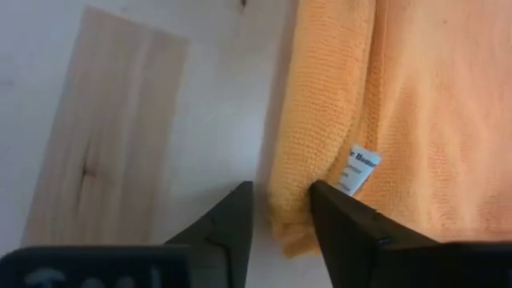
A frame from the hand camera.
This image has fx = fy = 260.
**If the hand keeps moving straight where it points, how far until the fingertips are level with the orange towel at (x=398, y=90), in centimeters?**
Roughly 2 cm ahead of the tips.

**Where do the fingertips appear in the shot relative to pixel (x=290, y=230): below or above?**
In the shot, the fingertips are above pixel (x=290, y=230).

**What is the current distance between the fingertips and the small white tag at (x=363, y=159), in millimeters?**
approx 35 mm

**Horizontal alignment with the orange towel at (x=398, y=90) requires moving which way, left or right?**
Right, that's it.

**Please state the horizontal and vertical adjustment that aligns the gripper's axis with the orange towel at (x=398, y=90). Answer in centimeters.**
The gripper should go 5 cm right and 4 cm up.

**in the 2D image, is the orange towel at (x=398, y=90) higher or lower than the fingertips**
In the 2D image, the orange towel at (x=398, y=90) appears higher than the fingertips.

